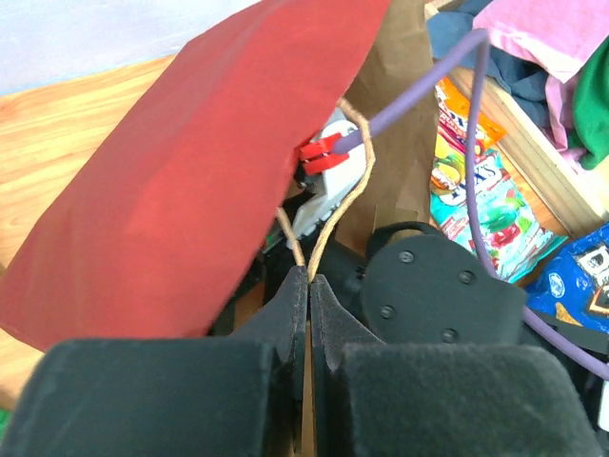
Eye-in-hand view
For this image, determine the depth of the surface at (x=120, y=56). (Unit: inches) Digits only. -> 17.1
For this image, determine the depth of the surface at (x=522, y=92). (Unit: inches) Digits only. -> 19.2
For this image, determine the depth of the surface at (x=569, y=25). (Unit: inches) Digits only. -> 12.9
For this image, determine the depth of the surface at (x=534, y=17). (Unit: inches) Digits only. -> 13.3
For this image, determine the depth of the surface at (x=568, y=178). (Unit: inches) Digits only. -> 18.3
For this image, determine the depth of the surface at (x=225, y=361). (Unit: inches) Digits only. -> 1.3
